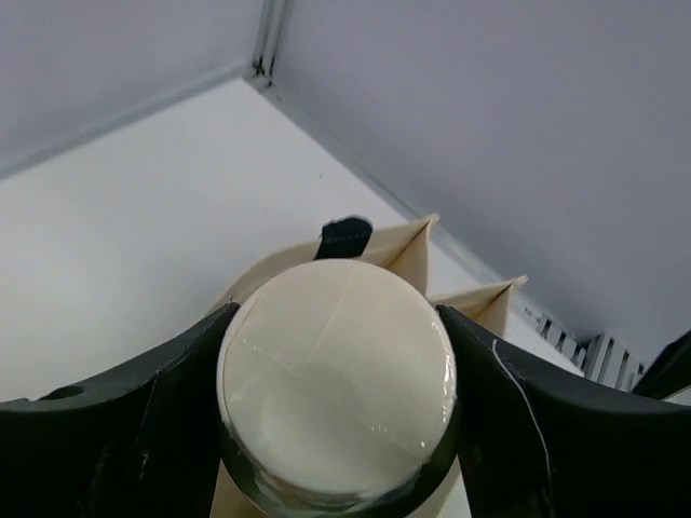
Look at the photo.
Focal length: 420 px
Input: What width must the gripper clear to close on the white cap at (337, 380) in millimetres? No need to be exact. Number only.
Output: 53
